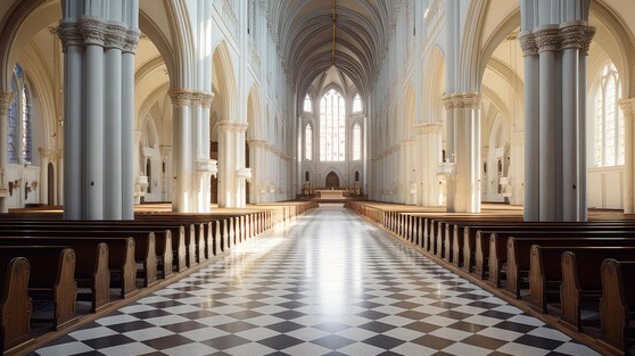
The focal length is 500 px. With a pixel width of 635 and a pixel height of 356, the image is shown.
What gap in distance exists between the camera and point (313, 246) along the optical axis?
44.5 feet

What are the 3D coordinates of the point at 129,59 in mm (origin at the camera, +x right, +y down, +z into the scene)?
(-4430, -2784, 12008)

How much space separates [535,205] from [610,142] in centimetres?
1433

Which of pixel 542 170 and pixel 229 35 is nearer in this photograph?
pixel 542 170

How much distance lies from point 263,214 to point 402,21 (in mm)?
18686

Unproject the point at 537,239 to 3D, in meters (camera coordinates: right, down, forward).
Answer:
(2.93, 0.82, 6.59)

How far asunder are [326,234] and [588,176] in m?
15.1

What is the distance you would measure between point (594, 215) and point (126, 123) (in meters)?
14.1

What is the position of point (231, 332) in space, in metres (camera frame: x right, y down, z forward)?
(-0.89, 1.61, 5.21)

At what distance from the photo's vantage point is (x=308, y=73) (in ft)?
203

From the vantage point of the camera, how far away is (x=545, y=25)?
433 inches

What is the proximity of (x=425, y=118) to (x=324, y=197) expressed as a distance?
3382 cm

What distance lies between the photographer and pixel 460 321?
562cm

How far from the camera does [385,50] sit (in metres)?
40.8

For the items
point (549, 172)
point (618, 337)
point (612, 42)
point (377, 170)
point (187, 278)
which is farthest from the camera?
point (377, 170)

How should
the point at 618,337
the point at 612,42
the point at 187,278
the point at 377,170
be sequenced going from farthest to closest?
1. the point at 377,170
2. the point at 612,42
3. the point at 187,278
4. the point at 618,337

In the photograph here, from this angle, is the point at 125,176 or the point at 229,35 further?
the point at 229,35

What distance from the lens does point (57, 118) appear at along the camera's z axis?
26.7 meters

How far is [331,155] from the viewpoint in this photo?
2688 inches

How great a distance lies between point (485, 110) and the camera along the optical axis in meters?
35.9

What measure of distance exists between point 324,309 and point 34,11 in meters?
18.4

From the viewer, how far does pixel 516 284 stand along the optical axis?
6.56 m
